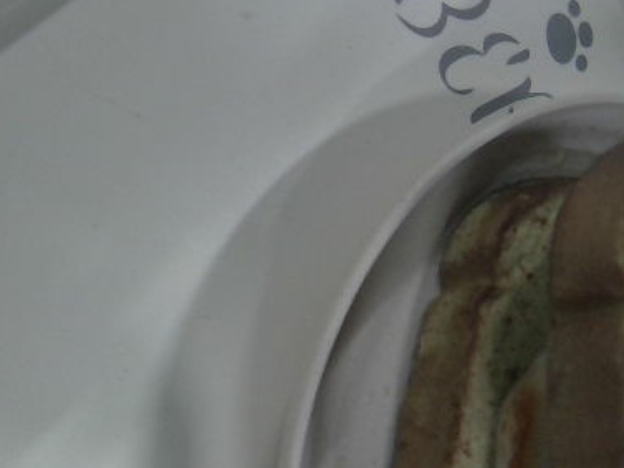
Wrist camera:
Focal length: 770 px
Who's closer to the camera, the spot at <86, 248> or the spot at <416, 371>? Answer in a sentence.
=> The spot at <86, 248> is the nearer one.
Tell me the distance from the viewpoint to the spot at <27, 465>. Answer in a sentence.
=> It's about 158 mm away.
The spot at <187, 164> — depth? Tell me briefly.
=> Somewhere near 173 mm.
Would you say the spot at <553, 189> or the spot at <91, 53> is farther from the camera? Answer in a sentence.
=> The spot at <553, 189> is the more distant one.
